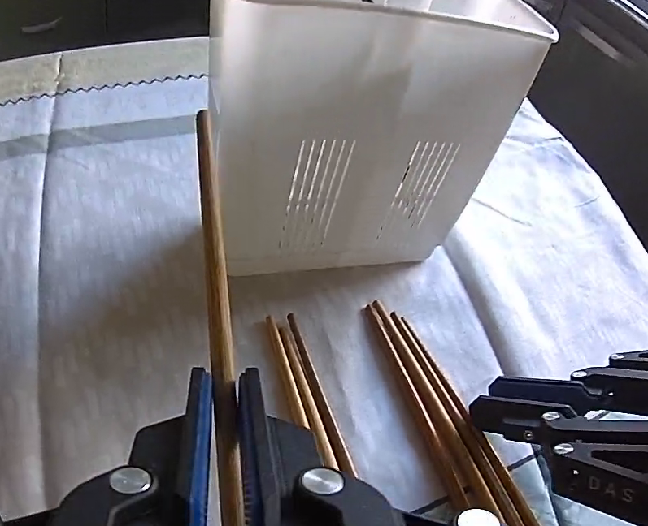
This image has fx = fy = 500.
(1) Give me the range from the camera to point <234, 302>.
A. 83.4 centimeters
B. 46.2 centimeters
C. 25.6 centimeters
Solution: C. 25.6 centimeters
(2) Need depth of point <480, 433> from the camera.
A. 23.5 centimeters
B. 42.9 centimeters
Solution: A. 23.5 centimeters
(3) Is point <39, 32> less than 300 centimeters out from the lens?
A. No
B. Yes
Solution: B. Yes
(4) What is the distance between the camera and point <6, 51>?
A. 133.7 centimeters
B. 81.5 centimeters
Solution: A. 133.7 centimeters
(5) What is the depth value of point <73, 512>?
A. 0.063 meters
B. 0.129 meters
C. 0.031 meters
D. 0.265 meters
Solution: A. 0.063 meters
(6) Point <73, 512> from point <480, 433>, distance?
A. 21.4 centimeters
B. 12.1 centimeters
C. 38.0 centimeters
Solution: A. 21.4 centimeters
